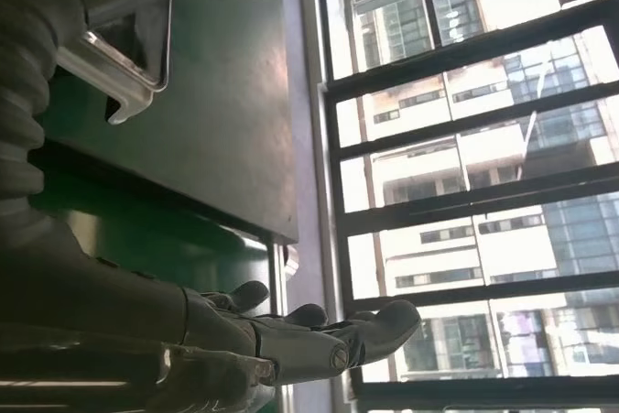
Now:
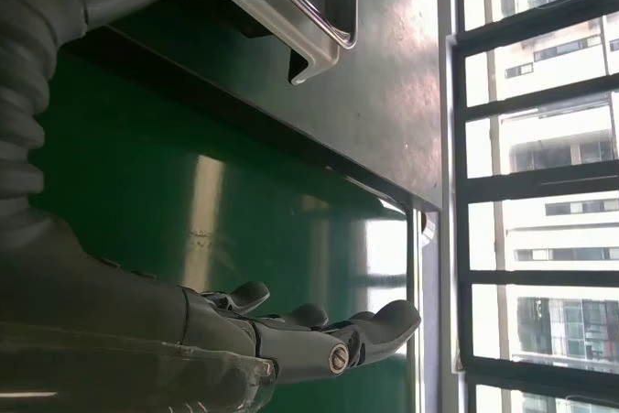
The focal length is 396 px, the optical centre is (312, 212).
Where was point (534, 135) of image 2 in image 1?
[402, 172]
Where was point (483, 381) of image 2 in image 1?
[374, 406]
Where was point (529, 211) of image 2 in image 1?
[404, 241]
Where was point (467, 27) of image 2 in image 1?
[336, 77]
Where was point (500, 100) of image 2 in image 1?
[370, 140]
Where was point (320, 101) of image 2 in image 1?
[151, 141]
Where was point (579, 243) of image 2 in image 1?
[443, 265]
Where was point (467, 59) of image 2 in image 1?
[338, 104]
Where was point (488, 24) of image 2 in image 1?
[355, 74]
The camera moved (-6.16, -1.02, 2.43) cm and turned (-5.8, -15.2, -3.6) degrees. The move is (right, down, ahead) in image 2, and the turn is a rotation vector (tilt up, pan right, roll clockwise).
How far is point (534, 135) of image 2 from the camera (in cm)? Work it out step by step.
Same point in image 1: (402, 172)
Lens distortion: small
Without the rotation = (402, 172) rotated by (5.8, 15.2, 3.6) degrees = (529, 134)
Shift in x = 529 - 534 = -5 px, too small to triangulate
Depth by eye ≈ 282.7 cm
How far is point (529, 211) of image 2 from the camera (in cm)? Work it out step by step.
Same point in image 1: (404, 241)
Lens distortion: small
Without the rotation = (404, 241) rotated by (5.8, 15.2, 3.6) degrees = (524, 211)
Shift in x = 524 - 529 = -5 px, too small to triangulate
Depth by eye ≈ 268.7 cm
